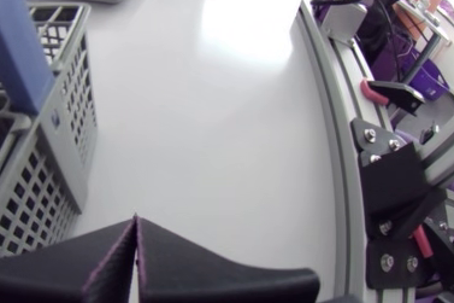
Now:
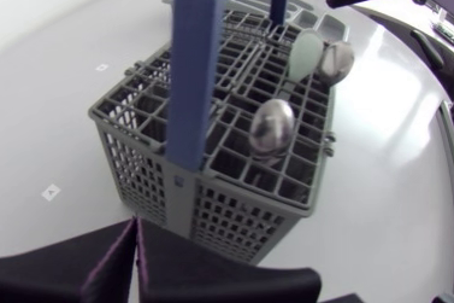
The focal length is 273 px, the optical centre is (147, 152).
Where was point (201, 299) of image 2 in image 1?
on the gripper
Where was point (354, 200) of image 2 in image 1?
[118, 144]
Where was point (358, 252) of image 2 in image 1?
[120, 215]
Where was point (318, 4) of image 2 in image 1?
out of view
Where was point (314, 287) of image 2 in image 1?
on the gripper
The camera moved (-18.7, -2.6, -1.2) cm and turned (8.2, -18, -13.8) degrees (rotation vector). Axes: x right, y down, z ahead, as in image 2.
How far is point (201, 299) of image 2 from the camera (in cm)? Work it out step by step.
In image 1: it moves with the camera, so can't triangulate
Estimated depth ~ 3.9 cm
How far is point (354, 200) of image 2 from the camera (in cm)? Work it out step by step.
In image 1: (118, 144)
Lens distortion: too large to triangulate
Estimated depth ~ 23.9 cm
